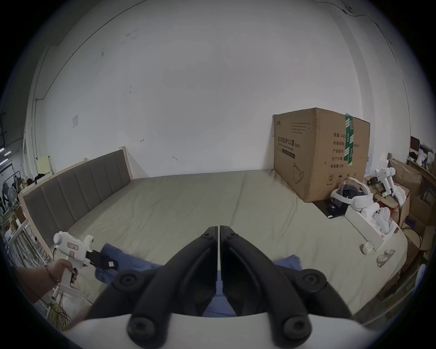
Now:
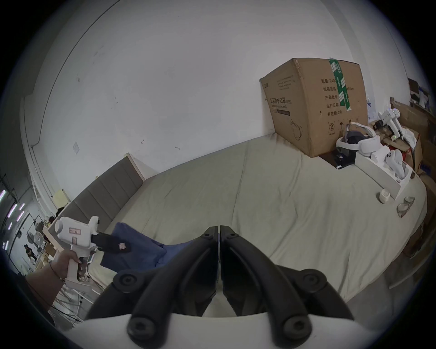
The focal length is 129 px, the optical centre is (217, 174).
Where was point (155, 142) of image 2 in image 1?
[155, 145]
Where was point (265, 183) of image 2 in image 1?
[259, 219]
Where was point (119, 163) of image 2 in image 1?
[113, 154]
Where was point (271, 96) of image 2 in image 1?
[280, 135]
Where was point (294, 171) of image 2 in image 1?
[289, 213]
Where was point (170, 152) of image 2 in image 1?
[166, 160]
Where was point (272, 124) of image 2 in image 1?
[273, 160]
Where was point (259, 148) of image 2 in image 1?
[257, 182]
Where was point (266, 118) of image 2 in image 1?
[268, 153]
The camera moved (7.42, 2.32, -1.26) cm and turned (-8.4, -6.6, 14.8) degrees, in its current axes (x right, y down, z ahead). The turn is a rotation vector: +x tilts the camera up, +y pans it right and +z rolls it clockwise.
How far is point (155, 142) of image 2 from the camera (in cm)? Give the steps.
In image 1: (155, 145)
Lens distortion: too large to triangulate
Estimated depth ≈ 118.3 cm
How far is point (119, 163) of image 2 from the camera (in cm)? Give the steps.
In image 1: (113, 154)
Lens distortion: too large to triangulate
Estimated depth ≈ 107.7 cm
